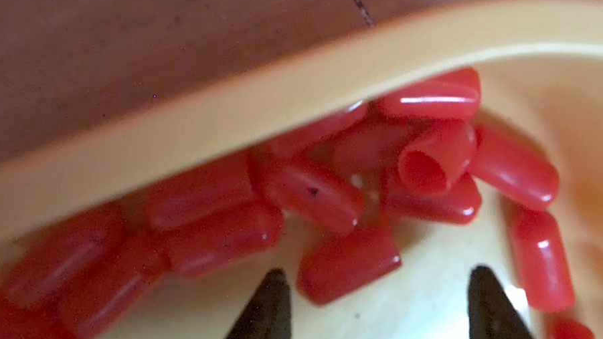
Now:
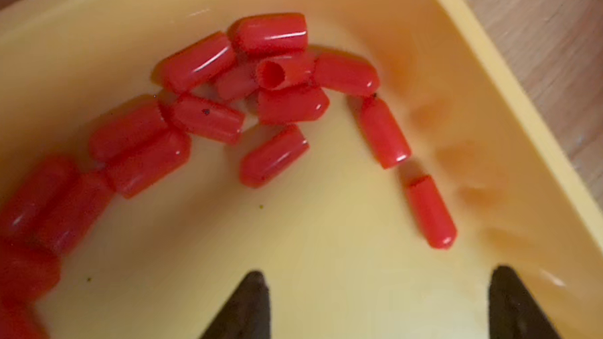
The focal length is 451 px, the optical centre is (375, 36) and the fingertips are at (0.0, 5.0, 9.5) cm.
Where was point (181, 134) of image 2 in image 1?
[273, 213]
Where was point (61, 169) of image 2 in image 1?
[110, 229]
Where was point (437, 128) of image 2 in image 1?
out of view
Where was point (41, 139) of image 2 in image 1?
[94, 192]
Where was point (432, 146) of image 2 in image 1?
out of view
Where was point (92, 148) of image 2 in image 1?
[153, 207]
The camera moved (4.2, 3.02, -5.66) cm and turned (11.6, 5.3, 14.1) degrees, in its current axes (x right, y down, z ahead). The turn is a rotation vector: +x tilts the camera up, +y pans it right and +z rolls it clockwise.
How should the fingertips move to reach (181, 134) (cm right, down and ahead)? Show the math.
Match in image 1: (273, 213)
Lens distortion: small
Corrected for the turn = (273, 213) rotated by (-11.6, -5.3, -14.1) degrees = (279, 363)
Shift in y = 363 − 134 = 229 px
Pixels from centre = 363 − 36 = 327 px
Depth = (focal length × move down − pixels from centre × move ahead) / shift = (451 × 3.02 − 327 × (-5.66)) / 229 = (1362.02 − (-1850.82)) / 229 = 3212.84 / 229 = 14.0 cm
Right of the camera = (x − centre x) × depth / focal length = (181 − 375) × 14.0 / 451 = -6.0 cm
Down from the camera = (y − centre y) × depth / focal length = (134 − 36) × 14.0 / 451 = 3.0 cm
Offset = (right, down, depth) − fingertips = (-6.0, 3.0, 14.0) − (0.0, 5.0, 9.5) = (-6.0, -2.0, 4.5) cm
Would the fingertips close on that exact spot? no
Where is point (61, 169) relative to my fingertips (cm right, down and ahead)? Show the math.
Match in image 1: (110, 229)
Lens distortion: small
Corrected for the turn = (110, 229) rotated by (-11.6, -5.3, -14.1) degrees = (88, 446)
Shift in y = 446 − 169 = 277 px
Pixels from centre = 446 − 36 = 410 px
Depth = (focal length × move down − pixels from centre × move ahead) / shift = (451 × 3.02 − 410 × (-5.66)) / 277 = (1362.02 − (-2320.6)) / 277 = 3682.62 / 277 = 13.3 cm
Right of the camera ≈ -9.3 cm
Down from the camera ≈ 3.7 cm
Offset = (right, down, depth) − fingertips = (-9.3, 3.7, 13.3) − (0.0, 5.0, 9.5) = (-9.3, -1.3, 3.8) cm
Would the fingertips close on that exact spot? no
